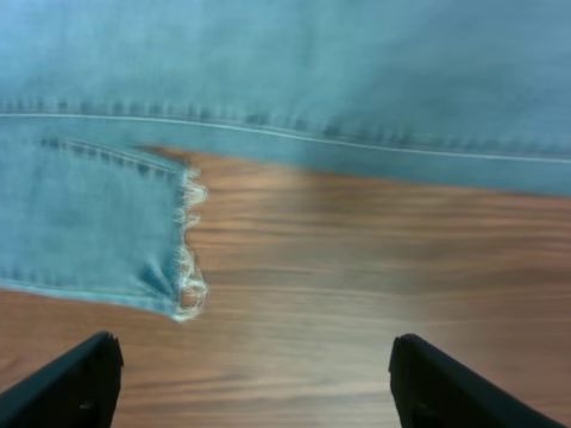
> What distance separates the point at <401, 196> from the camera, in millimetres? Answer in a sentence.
From the viewpoint of this photo, the point at <401, 196> is 267 mm away.
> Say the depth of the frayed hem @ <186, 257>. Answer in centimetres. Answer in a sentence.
From the lens, the frayed hem @ <186, 257> is about 30.4 cm away.
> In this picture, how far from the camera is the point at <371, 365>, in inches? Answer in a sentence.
The camera sees the point at <371, 365> at a depth of 11.8 in.
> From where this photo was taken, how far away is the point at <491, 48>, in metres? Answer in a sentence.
Measured from the camera, the point at <491, 48> is 0.238 m away.
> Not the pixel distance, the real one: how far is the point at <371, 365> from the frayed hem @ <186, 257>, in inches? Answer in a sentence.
The straight-line distance between the point at <371, 365> and the frayed hem @ <186, 257> is 6.5 in.
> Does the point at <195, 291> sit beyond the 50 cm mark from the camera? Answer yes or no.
no
